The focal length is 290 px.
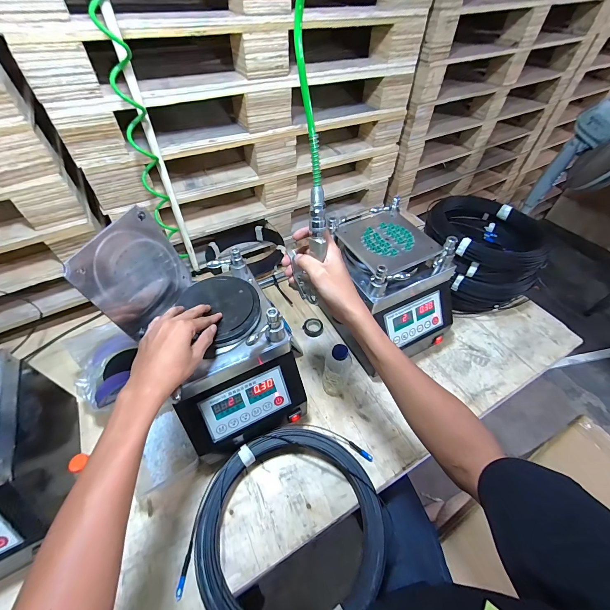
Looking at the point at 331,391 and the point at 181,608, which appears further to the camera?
the point at 331,391

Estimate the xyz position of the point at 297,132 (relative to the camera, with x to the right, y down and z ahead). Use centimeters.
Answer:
(-2.3, -52.7, 89.6)

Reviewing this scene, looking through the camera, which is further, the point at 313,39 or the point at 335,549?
the point at 335,549

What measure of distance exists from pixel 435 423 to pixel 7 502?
60.6cm

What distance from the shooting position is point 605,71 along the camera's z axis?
152.3cm

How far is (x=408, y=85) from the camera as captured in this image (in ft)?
3.239

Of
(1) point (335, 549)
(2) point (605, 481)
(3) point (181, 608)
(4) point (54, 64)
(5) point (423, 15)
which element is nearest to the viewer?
(3) point (181, 608)

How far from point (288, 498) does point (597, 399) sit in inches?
69.68

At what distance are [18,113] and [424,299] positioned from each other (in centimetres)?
93.4

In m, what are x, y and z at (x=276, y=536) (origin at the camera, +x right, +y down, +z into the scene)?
(-0.051, 0.415, 0.526)

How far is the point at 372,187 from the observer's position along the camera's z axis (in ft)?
3.990

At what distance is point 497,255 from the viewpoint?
0.691 m

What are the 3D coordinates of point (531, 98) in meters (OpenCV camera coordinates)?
(1.049, -0.957, 1.360)

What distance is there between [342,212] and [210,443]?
3.358 feet

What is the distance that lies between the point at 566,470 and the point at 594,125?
1281 millimetres

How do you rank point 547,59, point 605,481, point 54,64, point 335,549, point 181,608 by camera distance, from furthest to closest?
1. point 547,59
2. point 335,549
3. point 605,481
4. point 54,64
5. point 181,608

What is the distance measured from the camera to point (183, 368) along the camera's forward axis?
39.4cm

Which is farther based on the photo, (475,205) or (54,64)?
(475,205)

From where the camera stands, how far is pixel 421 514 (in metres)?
0.625

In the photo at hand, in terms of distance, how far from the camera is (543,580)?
242mm

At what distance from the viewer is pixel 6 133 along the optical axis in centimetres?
61.1

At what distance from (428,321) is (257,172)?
2.211 feet

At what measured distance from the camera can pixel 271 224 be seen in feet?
3.444
